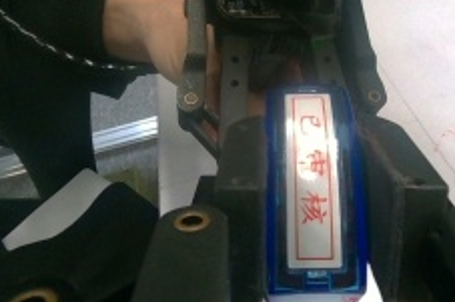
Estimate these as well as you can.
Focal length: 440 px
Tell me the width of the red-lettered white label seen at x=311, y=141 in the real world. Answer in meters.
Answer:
0.010 m
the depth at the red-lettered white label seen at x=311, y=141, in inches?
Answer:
3.6 in
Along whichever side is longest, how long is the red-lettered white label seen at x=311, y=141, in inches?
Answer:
1.5 in
